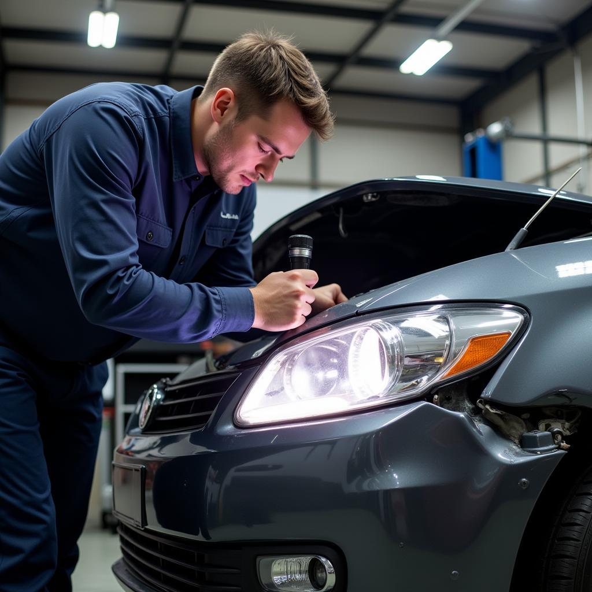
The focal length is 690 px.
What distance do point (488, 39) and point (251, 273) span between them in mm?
7711

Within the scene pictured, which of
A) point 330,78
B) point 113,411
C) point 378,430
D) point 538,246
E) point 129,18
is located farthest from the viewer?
point 330,78

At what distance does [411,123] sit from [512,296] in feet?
31.7

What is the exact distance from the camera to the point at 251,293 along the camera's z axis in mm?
1308

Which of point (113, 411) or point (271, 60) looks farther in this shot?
point (113, 411)

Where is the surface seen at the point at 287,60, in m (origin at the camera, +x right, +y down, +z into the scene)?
(-0.02, -0.47, 1.39)

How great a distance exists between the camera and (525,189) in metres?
1.35

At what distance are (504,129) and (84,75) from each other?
597cm

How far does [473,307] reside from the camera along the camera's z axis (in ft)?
3.39

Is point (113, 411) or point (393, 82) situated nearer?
point (113, 411)

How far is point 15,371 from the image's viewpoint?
1.36 metres

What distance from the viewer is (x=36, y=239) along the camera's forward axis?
1.33 m

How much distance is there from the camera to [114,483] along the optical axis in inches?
60.3

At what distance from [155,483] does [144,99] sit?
75cm

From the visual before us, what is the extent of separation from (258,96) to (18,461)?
835 millimetres

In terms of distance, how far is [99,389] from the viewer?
1683 millimetres

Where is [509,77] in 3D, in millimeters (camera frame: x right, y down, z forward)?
(2860, -2930, 9281)

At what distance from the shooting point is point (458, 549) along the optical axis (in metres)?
0.93

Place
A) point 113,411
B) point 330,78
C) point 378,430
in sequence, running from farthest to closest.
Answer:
point 330,78, point 113,411, point 378,430

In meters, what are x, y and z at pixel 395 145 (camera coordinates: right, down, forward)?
(1.46, -2.20, 10.17)

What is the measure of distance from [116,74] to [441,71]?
4313 millimetres

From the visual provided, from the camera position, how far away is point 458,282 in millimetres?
1066

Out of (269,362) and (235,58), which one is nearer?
(269,362)
